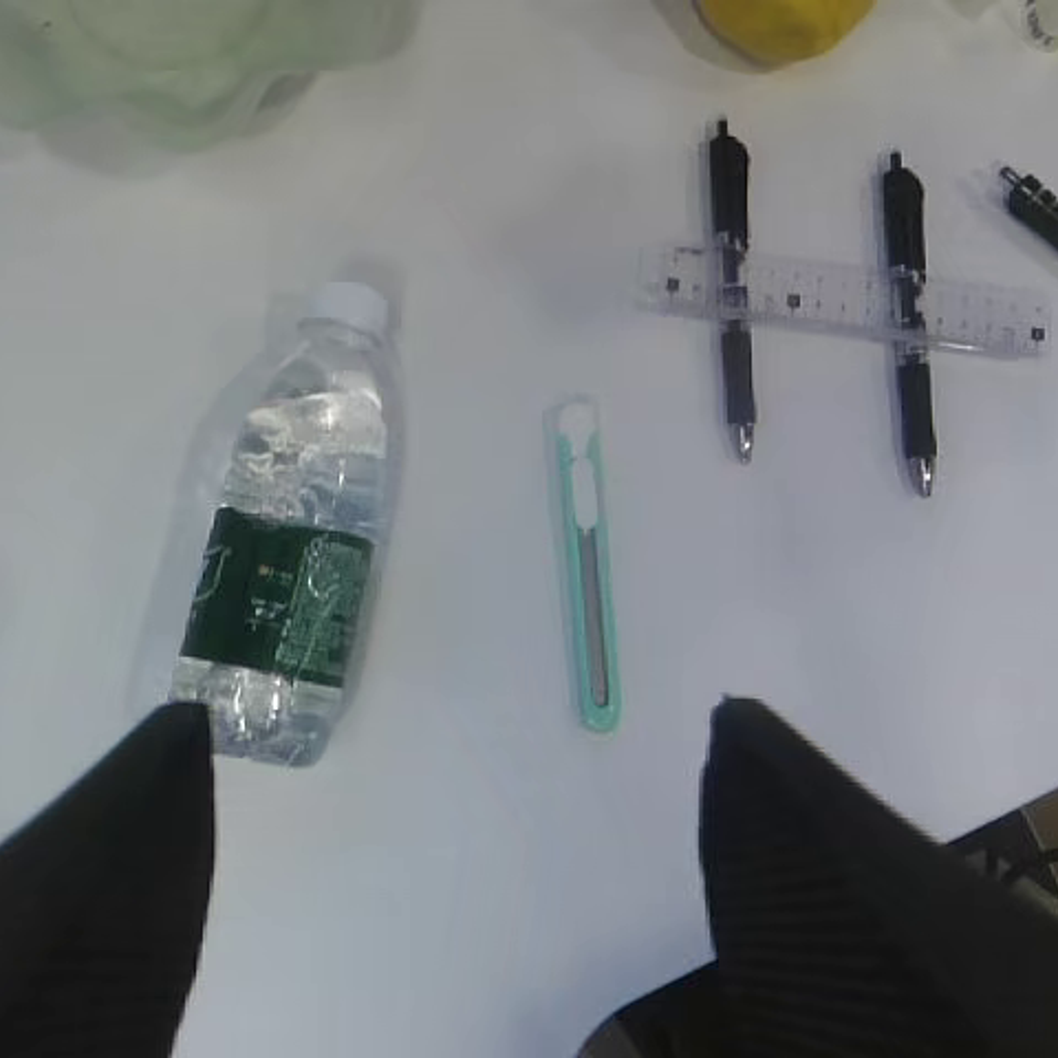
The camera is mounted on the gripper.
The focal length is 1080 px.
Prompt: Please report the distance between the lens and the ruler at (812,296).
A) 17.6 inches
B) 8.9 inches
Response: A)

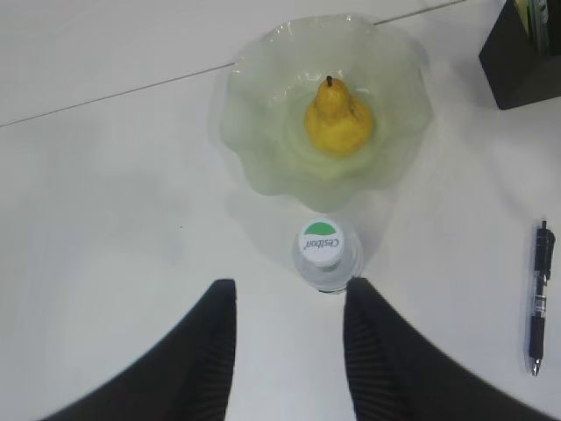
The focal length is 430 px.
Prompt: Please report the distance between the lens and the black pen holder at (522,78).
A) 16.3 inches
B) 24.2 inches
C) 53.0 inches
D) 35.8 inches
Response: A)

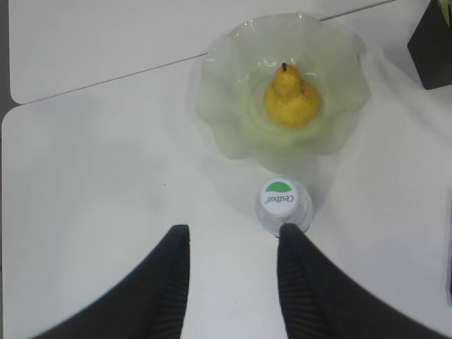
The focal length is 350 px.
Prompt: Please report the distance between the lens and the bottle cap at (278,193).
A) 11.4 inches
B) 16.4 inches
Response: A)

